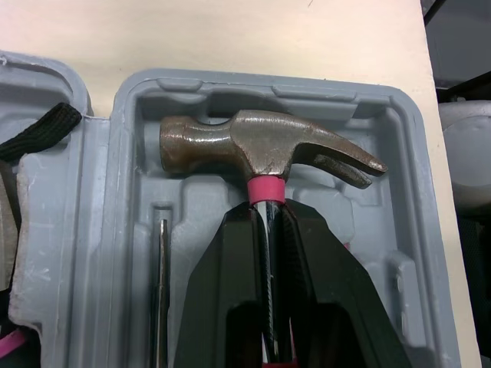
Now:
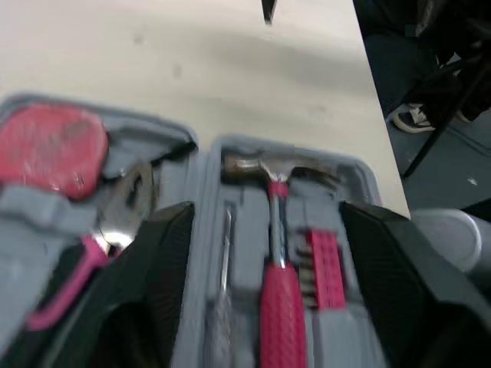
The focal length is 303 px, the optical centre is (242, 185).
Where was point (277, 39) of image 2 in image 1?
out of view
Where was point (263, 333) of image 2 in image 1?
out of view
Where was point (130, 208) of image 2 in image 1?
out of view
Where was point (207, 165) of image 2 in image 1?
[108, 145]
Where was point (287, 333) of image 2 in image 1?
out of view
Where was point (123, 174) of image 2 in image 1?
out of view
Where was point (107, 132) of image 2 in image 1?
out of view
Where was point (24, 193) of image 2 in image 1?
out of view
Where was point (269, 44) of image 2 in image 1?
out of view
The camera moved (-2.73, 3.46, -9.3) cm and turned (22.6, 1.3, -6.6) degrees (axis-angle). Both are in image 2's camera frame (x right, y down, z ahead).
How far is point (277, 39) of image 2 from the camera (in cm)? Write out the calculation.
Match in image 1: out of view, so can't triangulate
Depth by eye ≈ 31.9 cm
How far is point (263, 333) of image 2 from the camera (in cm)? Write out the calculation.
Match in image 1: out of view, so can't triangulate
Depth by eye ≈ 14.7 cm
